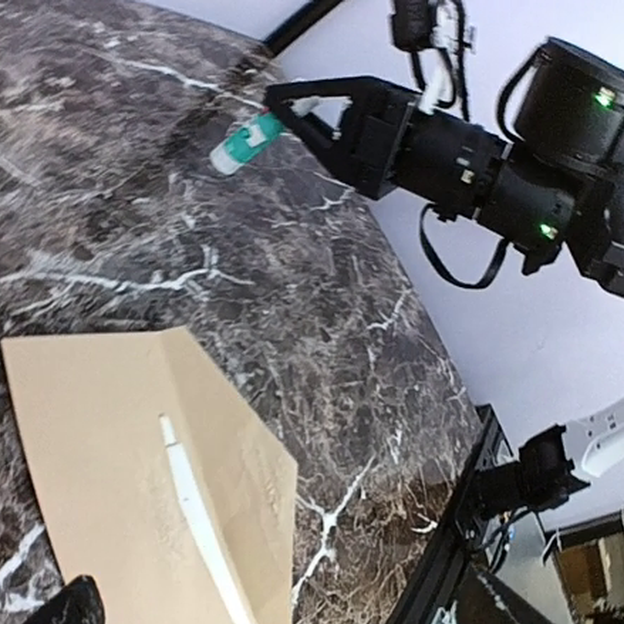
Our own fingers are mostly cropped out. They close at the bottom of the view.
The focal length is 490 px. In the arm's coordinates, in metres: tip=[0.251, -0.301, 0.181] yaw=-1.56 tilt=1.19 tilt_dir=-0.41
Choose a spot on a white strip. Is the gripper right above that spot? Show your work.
White strip: at (192, 505)
Where the gripper would land: (28, 599)
Offset right in the image ≈ 0.089 m
Offset up in the image ≈ 0.069 m
Image right, in the arm's axes = (cos(yaw), sin(yaw)) = (cos(-1.56), sin(-1.56)) = (0.011, -1.000)
Image up, in the arm's axes = (-sin(yaw), cos(yaw)) = (1.000, 0.011)
Move = offset right × image right + offset up × image up = 0.089 × (0.011, -1.000) + 0.069 × (1.000, 0.011) = (0.070, -0.088) m
New position = tip + move = (0.251, -0.301) + (0.070, -0.088) = (0.321, -0.389) m
Distance to move = √(0.070² + (-0.088)²) = 0.112 m
Lined up (within 0.02 m)? 0.112 ≥ 0.02, so no
